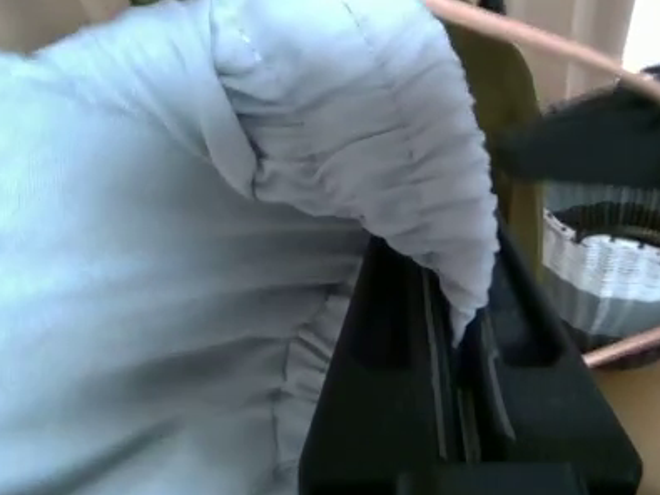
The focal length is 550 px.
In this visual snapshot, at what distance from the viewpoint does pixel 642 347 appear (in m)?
0.916

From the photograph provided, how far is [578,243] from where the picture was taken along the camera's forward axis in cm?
74.8

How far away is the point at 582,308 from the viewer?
88.1 cm

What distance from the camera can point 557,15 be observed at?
1.077 meters

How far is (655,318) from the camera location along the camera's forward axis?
82.3 cm
